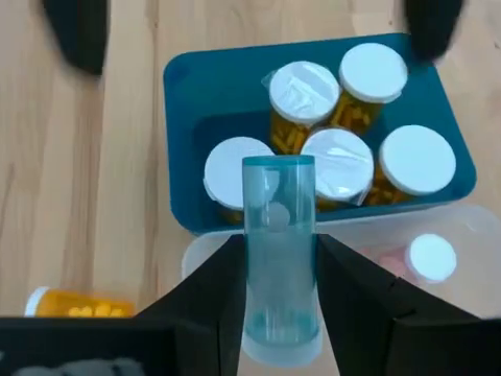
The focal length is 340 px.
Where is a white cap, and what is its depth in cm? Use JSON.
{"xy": [429, 257], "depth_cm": 18.9}
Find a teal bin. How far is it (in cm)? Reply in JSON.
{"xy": [180, 84], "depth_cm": 23.7}
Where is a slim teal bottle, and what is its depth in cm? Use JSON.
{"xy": [278, 209], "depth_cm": 9.6}
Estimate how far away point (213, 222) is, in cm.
20.4
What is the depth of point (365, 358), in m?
0.07
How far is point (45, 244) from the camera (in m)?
0.25
